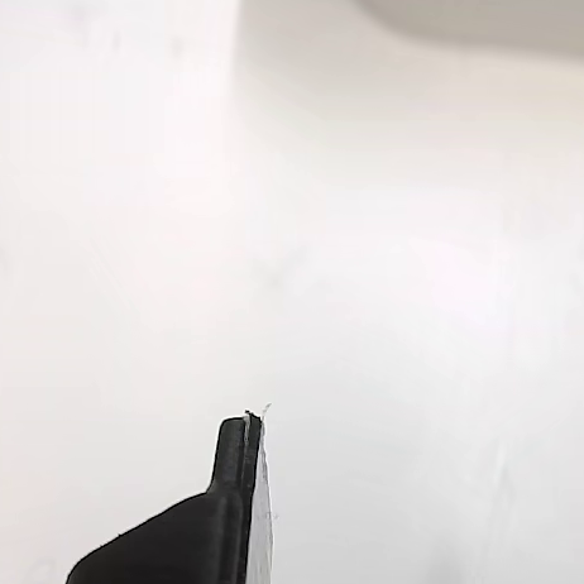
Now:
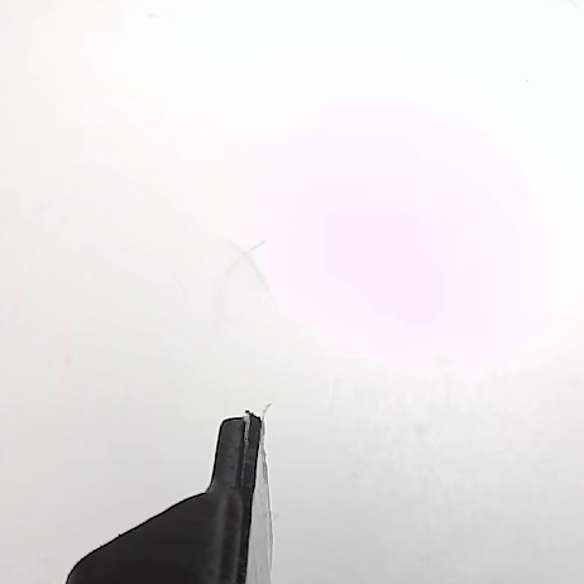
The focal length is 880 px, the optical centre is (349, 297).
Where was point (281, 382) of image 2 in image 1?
out of view
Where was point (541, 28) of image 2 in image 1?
[581, 393]
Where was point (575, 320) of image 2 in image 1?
out of view
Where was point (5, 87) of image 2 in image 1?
[40, 449]
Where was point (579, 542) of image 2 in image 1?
out of view
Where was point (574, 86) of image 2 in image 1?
out of view
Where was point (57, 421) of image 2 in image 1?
out of view
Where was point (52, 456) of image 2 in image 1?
out of view
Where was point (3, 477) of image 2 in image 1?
out of view
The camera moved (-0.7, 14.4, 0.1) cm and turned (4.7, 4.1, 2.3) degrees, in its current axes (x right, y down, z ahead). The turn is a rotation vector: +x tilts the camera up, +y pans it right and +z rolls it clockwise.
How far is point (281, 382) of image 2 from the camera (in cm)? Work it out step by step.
Match in image 1: out of view, so can't triangulate
Depth by eye ≈ 22.5 cm
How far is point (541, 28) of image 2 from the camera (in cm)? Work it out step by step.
Match in image 1: (581, 393)
Lens distortion: too large to triangulate
Depth by eye ≈ 27.8 cm
